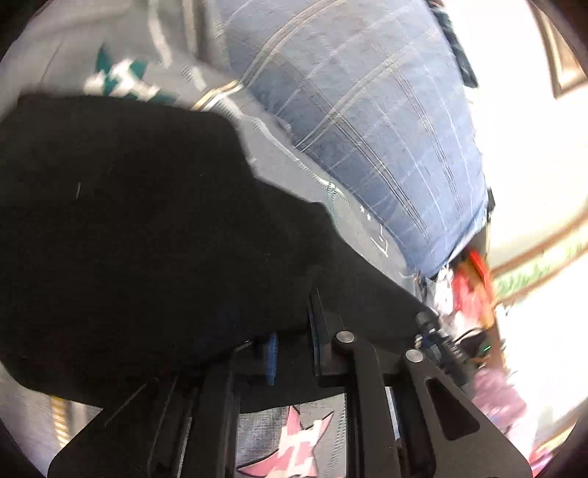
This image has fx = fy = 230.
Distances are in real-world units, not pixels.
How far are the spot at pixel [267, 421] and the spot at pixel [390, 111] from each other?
479 millimeters

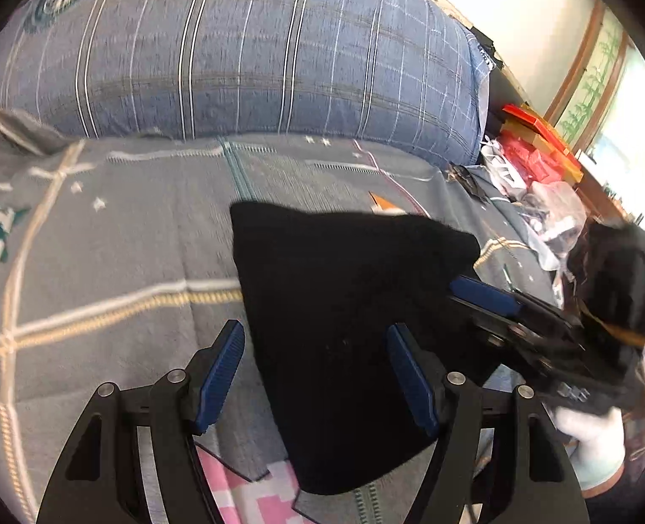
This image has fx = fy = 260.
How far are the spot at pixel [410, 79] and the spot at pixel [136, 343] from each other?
608 millimeters

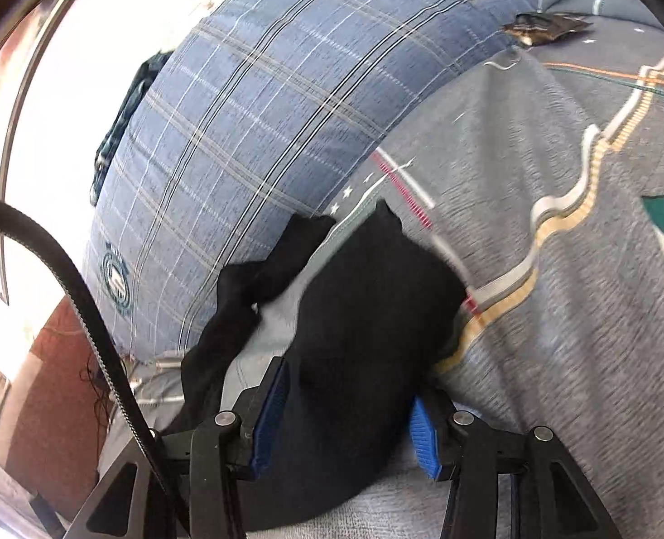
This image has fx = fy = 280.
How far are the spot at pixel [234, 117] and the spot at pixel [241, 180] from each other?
105 millimeters

